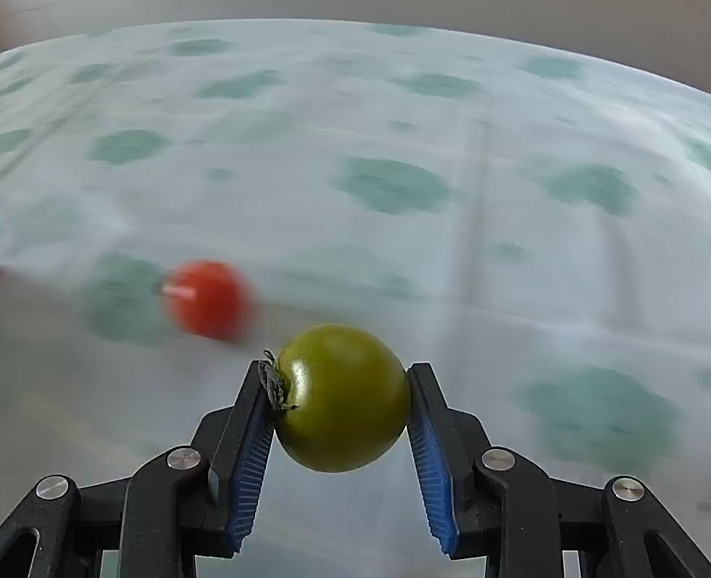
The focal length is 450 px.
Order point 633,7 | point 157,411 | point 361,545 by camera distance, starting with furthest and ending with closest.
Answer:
1. point 633,7
2. point 157,411
3. point 361,545

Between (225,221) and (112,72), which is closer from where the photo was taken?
(225,221)

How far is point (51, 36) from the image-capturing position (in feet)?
3.480

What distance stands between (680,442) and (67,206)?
0.342 m

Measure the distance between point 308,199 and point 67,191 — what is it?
0.539 feet

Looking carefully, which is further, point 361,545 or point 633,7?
point 633,7

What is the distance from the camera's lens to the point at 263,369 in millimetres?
105

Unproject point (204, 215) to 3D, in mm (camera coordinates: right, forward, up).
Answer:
(-79, 222, 38)

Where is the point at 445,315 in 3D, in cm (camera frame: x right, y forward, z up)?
(3.7, 18.1, -1.1)

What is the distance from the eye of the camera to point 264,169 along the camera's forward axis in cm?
24.5

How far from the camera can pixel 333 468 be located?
0.338 feet

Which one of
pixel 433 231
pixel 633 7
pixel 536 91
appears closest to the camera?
pixel 433 231

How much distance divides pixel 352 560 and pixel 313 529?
0.016m

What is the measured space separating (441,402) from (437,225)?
130 mm

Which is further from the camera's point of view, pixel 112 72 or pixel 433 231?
pixel 112 72

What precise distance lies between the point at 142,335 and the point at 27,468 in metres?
0.079

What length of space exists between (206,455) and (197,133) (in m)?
0.251

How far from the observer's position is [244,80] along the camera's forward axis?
1.066ft

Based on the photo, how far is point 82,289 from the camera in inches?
7.51

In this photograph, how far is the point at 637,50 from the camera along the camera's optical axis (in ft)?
2.070

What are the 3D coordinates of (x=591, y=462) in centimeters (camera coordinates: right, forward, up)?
(8.6, 13.7, -6.4)

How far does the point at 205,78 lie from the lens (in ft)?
1.087

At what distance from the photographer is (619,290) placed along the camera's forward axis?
185 mm
